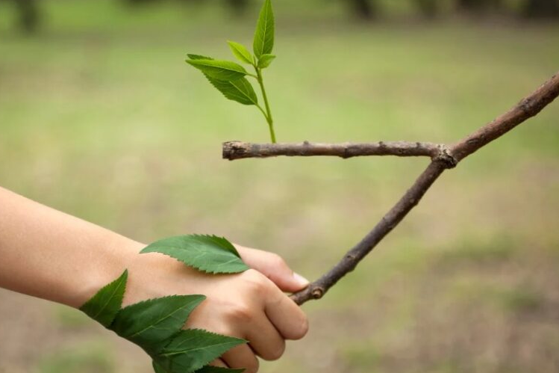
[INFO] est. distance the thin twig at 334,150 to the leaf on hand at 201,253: 9.0 cm
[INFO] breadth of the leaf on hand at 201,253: 1.8 cm
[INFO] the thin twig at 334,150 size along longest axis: 11.0 cm
